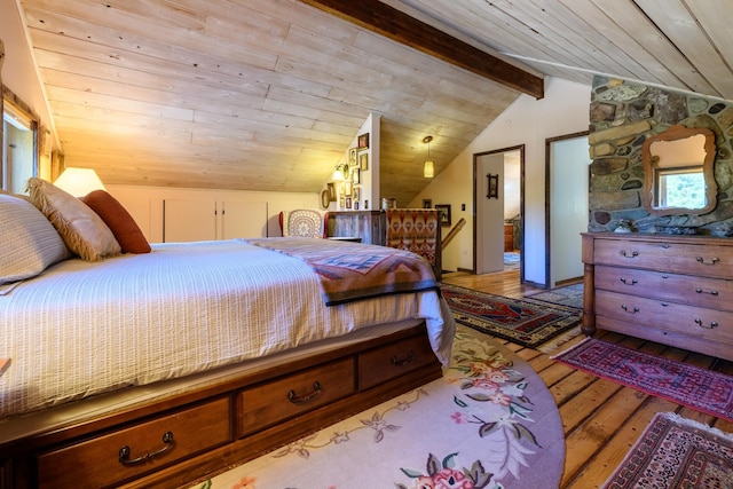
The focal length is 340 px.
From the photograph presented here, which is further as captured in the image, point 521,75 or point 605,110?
point 521,75

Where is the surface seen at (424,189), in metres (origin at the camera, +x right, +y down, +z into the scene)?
(1.07, -1.02, 6.25)

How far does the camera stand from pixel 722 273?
2025 mm

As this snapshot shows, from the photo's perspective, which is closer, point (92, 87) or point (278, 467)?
point (278, 467)

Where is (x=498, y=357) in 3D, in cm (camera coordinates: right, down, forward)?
(90, 77, 230)

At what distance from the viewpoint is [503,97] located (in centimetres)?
461

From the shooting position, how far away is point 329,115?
13.0 ft

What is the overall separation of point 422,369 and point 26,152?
340 cm

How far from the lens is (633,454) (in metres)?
1.36

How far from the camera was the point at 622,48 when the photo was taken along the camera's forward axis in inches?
79.7

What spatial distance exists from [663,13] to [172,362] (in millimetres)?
2283

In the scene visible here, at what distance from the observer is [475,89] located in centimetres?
430

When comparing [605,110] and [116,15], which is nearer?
[116,15]

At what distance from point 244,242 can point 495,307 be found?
2.54m

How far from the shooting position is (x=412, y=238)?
443 cm

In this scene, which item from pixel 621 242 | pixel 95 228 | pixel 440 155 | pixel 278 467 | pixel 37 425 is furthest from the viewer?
pixel 440 155

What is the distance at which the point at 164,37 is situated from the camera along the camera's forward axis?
267 cm

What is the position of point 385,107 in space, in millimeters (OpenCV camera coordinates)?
(231, -1678, 4117)

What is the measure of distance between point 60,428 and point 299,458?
0.79 metres

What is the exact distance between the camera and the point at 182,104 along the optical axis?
3322 millimetres

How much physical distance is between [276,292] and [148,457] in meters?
0.67

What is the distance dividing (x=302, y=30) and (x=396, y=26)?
2.73 feet

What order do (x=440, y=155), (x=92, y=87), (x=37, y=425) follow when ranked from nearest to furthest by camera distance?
(x=37, y=425)
(x=92, y=87)
(x=440, y=155)
